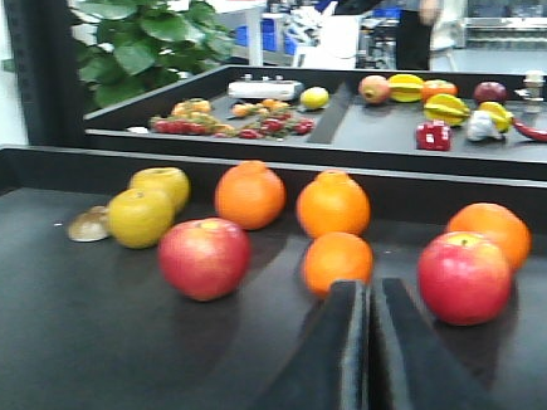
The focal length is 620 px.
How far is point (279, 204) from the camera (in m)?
0.889
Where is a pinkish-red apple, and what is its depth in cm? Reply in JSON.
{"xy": [205, 254], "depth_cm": 67.0}
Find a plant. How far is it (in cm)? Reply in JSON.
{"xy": [146, 28], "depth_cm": 235.5}
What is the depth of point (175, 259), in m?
0.673
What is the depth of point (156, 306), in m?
0.695
